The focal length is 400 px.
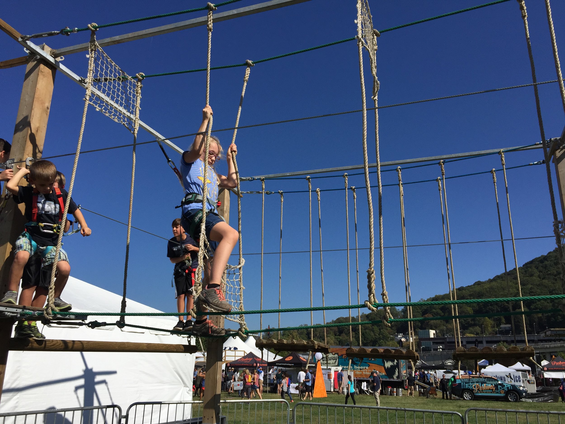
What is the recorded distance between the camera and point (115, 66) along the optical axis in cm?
395

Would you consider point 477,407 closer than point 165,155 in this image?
No

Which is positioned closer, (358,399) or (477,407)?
(477,407)

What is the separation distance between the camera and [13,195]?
9.80 ft

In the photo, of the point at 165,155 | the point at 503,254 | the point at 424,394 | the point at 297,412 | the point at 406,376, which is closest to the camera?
the point at 165,155

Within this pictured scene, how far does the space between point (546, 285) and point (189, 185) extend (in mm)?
33350

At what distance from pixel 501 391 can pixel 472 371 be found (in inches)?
299

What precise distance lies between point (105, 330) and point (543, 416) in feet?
33.3

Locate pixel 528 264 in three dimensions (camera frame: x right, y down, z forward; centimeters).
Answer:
(2915, 625, 4703)

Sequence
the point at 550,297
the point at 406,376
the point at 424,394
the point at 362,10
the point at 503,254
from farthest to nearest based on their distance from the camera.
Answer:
the point at 406,376 > the point at 424,394 > the point at 503,254 > the point at 362,10 > the point at 550,297

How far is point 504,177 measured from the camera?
4.84 meters

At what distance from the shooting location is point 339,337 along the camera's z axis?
60.7 metres

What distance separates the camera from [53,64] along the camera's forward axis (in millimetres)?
3438

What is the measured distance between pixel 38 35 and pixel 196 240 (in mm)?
2232

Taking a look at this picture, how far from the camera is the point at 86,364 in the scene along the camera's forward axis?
5.26 m

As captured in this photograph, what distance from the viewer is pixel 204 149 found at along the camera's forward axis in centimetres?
294

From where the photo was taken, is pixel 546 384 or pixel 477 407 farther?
pixel 546 384

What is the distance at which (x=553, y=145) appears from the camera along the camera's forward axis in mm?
2707

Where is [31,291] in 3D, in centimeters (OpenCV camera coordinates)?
(-186, 59, 293)

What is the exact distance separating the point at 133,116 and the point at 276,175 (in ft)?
6.77

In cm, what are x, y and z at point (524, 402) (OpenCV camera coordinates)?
(845, 664, 1383)

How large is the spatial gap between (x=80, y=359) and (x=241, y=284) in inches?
129

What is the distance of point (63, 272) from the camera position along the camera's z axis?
120 inches
